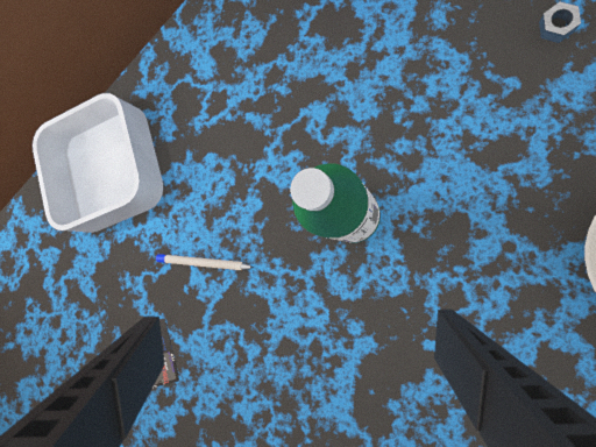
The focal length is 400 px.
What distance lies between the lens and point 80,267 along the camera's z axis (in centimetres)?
59.2

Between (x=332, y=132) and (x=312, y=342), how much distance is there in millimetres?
261

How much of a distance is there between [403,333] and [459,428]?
11.3 cm

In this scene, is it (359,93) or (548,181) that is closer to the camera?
(548,181)

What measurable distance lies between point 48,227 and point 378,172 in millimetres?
511

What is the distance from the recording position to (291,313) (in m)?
0.492

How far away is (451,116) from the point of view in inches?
17.97

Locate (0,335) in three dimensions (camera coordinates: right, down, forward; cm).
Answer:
(-47.1, 17.8, 62.7)

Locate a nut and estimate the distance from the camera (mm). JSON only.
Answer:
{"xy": [563, 14], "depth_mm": 424}

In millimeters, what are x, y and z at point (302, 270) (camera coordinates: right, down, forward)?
(5, 59, 493)

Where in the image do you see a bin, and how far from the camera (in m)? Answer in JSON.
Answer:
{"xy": [97, 165], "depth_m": 0.595}

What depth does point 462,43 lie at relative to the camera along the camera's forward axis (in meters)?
0.459

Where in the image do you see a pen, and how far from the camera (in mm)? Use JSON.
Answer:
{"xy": [203, 262], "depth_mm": 521}

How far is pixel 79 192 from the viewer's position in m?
0.600

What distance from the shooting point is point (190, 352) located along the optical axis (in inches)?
20.80

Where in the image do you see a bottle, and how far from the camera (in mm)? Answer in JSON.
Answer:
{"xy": [340, 206], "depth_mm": 314}

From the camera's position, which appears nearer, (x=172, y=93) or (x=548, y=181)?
(x=548, y=181)

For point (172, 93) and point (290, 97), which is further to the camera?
point (172, 93)

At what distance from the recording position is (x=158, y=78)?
0.579 meters

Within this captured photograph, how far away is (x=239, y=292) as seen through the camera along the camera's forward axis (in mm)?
515

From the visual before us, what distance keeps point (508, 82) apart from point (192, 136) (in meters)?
0.400
